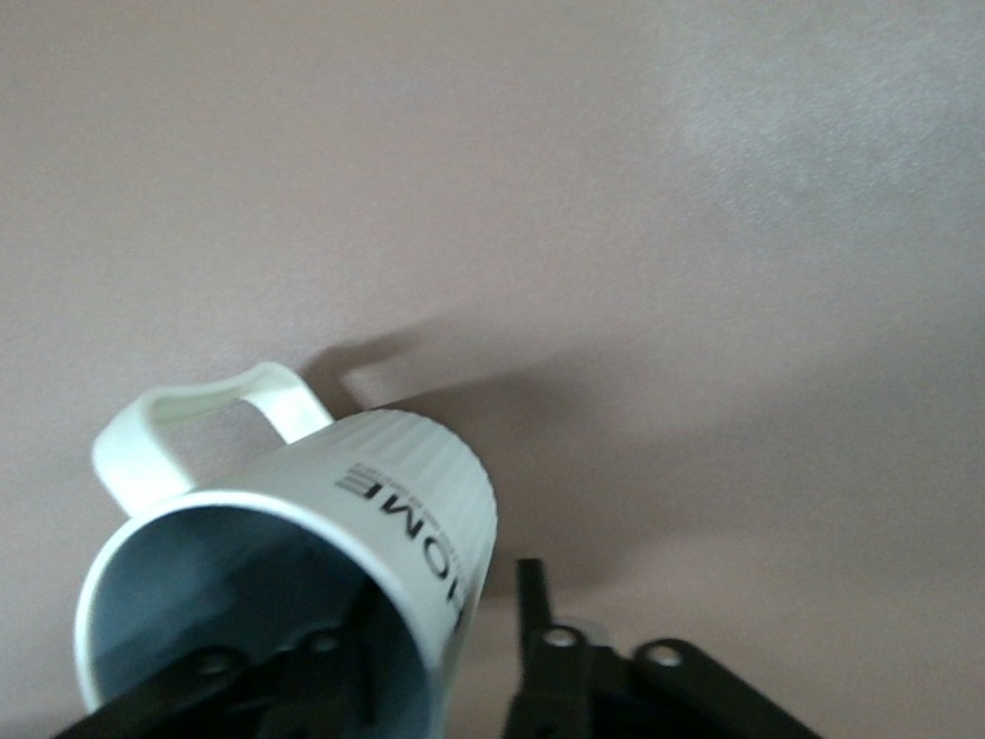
side shift to align with the mug at x=294, y=571	Left by 0.050 m
remaining gripper advance to the mug at x=294, y=571	0.017 m
